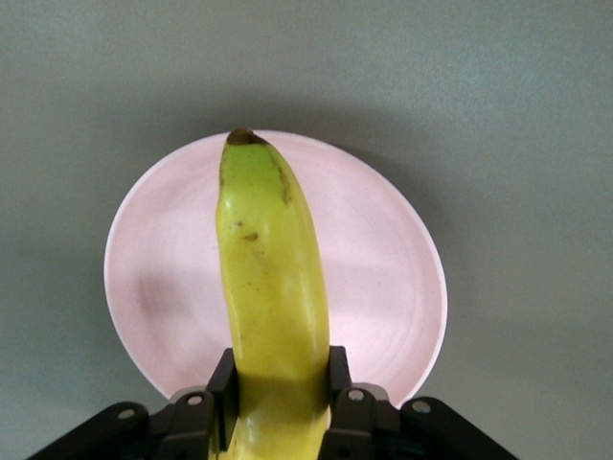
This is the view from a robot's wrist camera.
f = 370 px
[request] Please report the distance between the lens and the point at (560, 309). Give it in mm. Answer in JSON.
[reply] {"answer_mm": 213}
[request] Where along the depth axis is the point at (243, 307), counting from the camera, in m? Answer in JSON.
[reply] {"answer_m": 0.132}
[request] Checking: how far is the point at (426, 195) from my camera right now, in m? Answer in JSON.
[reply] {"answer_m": 0.203}
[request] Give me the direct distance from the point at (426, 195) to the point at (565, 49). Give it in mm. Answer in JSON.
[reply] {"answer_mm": 92}
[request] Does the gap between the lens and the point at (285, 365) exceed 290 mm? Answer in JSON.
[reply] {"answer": false}
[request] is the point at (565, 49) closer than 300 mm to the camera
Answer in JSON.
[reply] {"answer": true}
